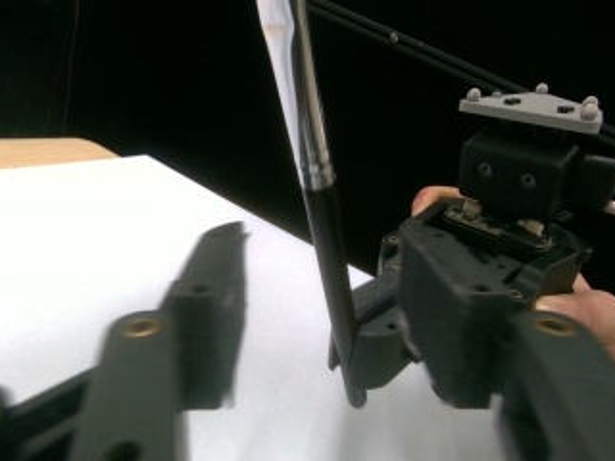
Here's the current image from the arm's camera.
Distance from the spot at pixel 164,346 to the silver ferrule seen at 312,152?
The distance from the silver ferrule seen at 312,152 to the spot at pixel 164,346 is 4.5cm.
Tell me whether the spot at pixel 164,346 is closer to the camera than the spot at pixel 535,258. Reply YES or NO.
YES
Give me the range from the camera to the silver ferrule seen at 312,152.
The camera sees the silver ferrule seen at 312,152 at a depth of 8.2cm.
